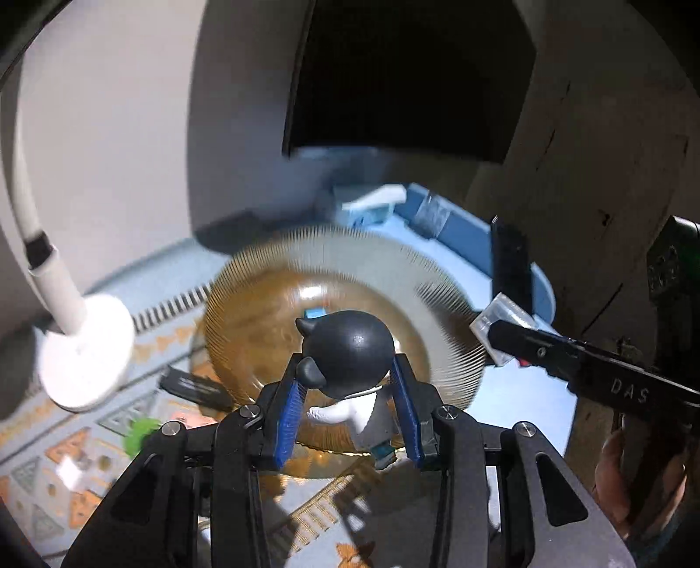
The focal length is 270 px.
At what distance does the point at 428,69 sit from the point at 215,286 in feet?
1.401

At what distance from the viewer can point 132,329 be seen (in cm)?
22.5

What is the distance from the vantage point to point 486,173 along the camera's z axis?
1.082 meters

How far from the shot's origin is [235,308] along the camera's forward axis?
250 millimetres

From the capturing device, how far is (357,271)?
36.4 cm

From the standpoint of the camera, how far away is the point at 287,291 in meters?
0.317

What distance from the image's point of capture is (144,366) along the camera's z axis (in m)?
0.216

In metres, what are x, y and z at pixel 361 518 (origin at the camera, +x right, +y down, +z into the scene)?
(0.012, 0.189, 0.166)

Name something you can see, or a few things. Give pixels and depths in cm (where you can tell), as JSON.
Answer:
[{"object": "clear cup", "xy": [500, 307]}, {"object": "ribbed amber bowl", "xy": [262, 323], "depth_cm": 28.2}]

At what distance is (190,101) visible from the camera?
217mm

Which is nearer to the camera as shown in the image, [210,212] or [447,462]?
[447,462]

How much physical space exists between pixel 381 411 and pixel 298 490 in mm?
148

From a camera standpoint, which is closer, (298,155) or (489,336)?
(489,336)

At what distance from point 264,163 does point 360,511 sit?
44.3 cm

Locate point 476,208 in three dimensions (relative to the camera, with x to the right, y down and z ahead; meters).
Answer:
(0.685, -0.446, 1.266)

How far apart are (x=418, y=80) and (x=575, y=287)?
2.240m

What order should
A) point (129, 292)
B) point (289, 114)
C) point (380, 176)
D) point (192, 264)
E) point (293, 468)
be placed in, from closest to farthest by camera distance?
point (293, 468)
point (289, 114)
point (129, 292)
point (192, 264)
point (380, 176)

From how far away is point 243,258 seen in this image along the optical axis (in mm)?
265
